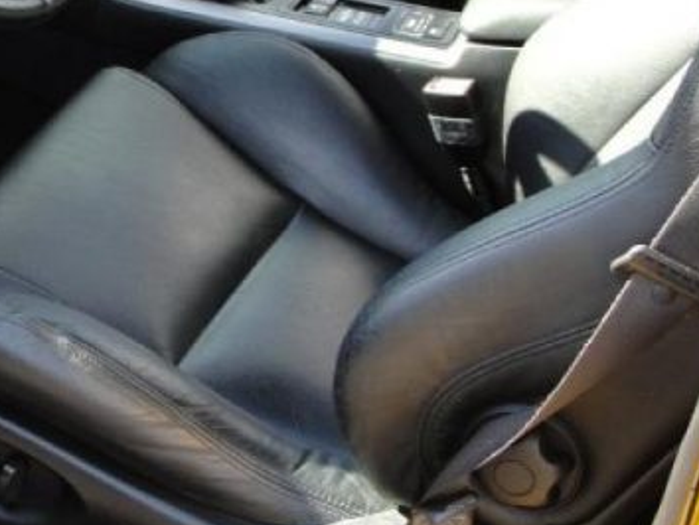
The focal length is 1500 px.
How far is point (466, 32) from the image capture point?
1.82 meters

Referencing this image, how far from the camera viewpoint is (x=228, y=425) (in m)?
1.37

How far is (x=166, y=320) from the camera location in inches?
60.1

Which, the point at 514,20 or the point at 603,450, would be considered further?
the point at 514,20

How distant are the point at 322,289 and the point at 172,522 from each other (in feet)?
1.23

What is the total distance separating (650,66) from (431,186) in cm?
56

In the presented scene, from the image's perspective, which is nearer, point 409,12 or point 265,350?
point 265,350

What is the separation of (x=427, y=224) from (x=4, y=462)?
57cm

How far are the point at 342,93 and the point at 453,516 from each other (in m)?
0.76

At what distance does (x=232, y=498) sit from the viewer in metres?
1.33

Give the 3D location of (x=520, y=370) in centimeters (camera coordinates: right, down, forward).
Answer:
(12, 8, 110)

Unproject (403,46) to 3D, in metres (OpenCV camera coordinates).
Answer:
(0.07, -0.27, 1.86)

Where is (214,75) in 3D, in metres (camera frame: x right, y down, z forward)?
(-0.16, -0.22, 1.76)

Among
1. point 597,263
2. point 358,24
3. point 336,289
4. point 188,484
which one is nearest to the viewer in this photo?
point 597,263

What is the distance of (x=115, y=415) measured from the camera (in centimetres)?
132

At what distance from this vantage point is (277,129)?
5.70ft

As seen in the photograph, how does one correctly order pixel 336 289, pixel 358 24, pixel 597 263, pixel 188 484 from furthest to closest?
pixel 358 24 → pixel 336 289 → pixel 188 484 → pixel 597 263

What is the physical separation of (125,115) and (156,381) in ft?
1.44

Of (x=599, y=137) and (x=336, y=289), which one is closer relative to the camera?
(x=599, y=137)

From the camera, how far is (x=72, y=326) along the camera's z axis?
137 cm

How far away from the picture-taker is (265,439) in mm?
1398

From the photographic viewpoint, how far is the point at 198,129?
173 cm

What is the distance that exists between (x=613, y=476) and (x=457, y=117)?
2.27 ft
